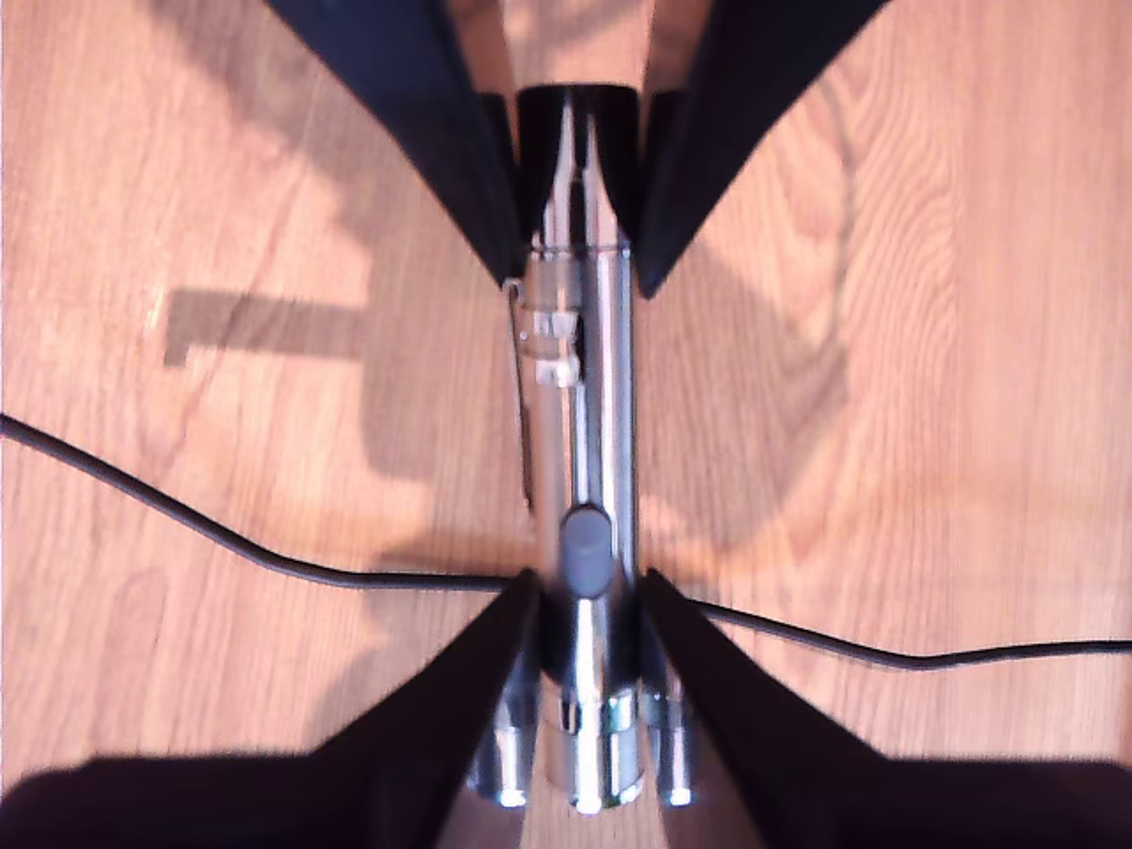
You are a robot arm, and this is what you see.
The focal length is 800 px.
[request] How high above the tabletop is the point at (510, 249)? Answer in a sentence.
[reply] It's 4.6 in up.
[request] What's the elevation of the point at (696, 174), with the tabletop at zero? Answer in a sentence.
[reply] Its height is 5.4 in.
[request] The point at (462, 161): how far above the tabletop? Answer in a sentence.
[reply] It's 5.2 in up.
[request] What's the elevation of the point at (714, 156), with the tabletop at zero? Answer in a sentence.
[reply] It's 5.5 in up.
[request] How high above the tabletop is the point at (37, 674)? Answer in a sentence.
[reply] It's 0.0 in up.
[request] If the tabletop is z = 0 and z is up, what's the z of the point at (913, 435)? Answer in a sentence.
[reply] Its height is 0.0 in.
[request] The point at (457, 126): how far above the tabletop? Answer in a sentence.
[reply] Its height is 5.4 in.
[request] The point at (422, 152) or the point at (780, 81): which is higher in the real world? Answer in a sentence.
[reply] It's the point at (780, 81).
